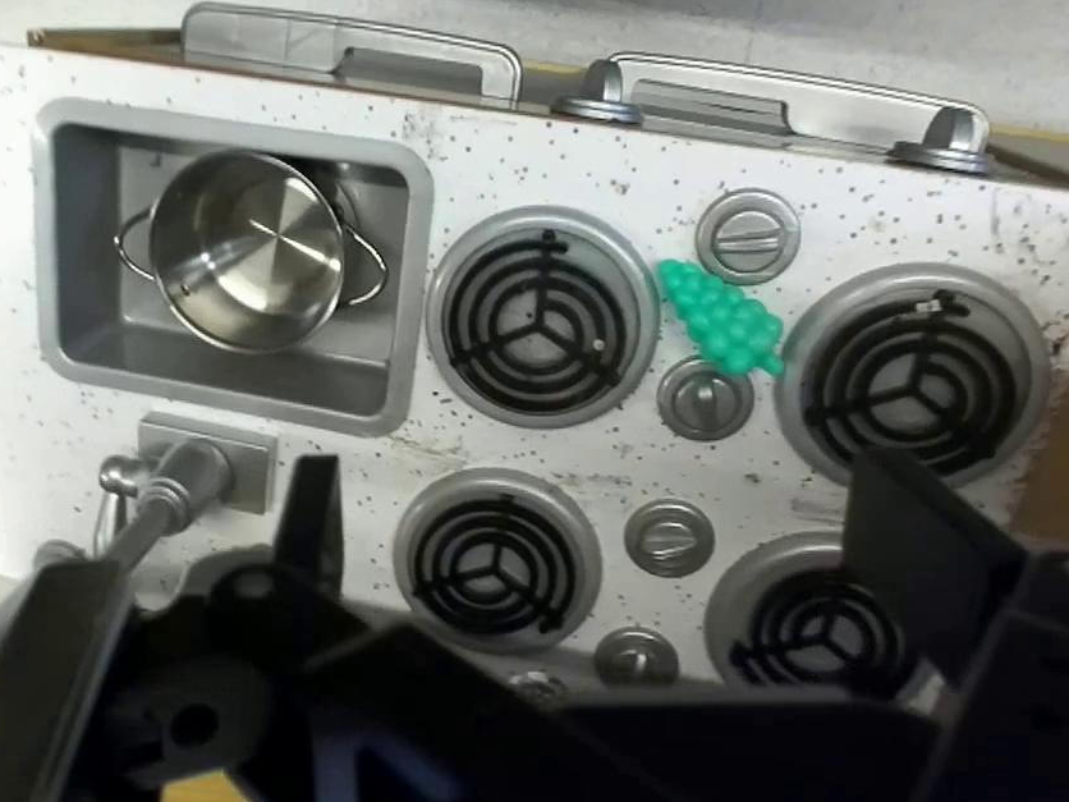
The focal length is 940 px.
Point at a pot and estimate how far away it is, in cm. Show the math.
Location: (249, 251)
Edges: (176, 176), (316, 329)
Size in the image = sqrt((316 - 176)^2 + (329 - 176)^2) = 207 px
Real size: about 12.8 cm
Depth = focal length * real size / size in the image = 940 * 12.8 / 207 = 58.1 cm
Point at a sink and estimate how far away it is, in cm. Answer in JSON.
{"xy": [232, 379], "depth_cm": 61.7}
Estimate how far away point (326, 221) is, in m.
0.573
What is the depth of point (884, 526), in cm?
14.9
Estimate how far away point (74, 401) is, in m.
0.655
